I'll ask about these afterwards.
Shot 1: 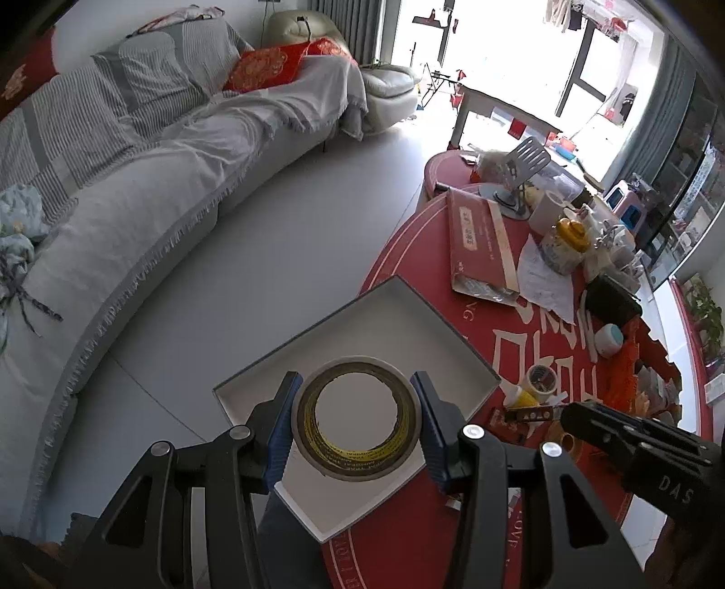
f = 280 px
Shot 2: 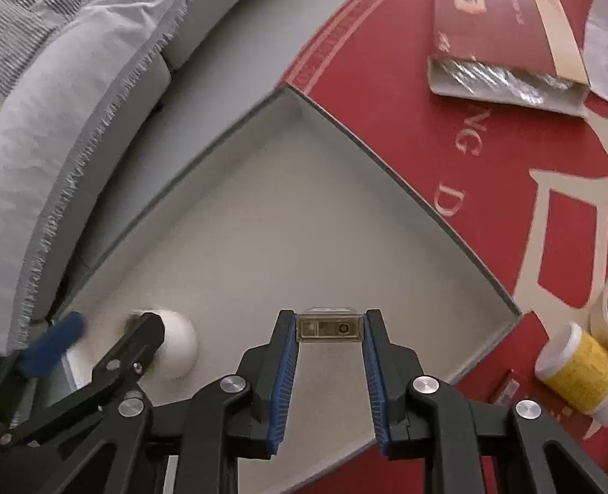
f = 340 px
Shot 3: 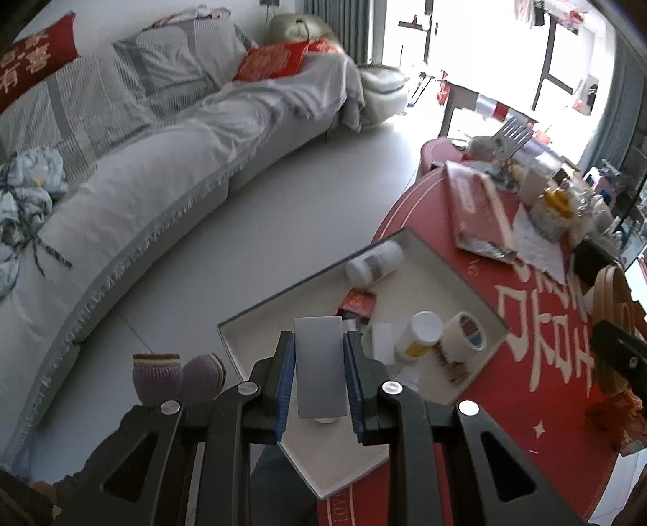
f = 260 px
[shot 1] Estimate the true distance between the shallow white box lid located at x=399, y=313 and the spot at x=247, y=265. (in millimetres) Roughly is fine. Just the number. 753
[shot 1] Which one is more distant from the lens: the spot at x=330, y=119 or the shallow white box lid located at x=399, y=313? spot at x=330, y=119
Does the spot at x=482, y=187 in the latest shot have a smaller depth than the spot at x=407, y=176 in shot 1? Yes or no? Yes
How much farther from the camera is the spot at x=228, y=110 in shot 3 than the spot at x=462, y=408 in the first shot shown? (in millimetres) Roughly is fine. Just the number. 449
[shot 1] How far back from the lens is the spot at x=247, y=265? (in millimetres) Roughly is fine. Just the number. 958
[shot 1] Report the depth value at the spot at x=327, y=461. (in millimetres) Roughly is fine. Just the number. 89
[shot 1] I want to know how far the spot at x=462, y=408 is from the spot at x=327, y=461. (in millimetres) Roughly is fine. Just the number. 276
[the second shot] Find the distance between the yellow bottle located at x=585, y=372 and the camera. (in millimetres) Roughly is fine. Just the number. 109
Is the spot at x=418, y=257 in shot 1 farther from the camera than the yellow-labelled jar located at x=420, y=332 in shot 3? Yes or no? Yes
